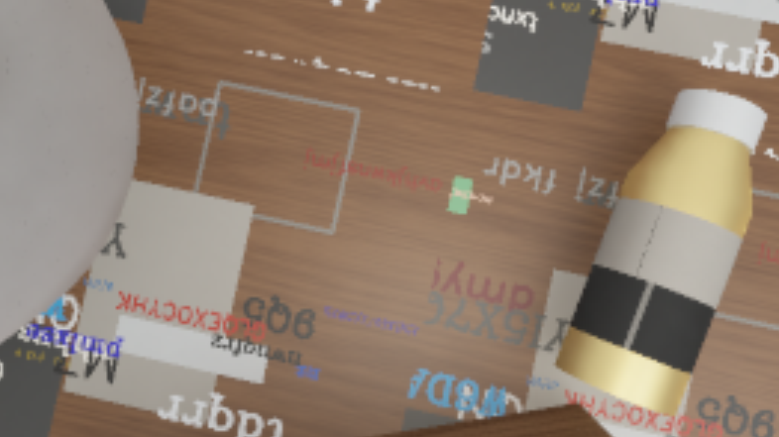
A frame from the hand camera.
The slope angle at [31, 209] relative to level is 80 deg.
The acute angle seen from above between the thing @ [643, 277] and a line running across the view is 69 deg.
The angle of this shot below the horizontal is 87 deg.
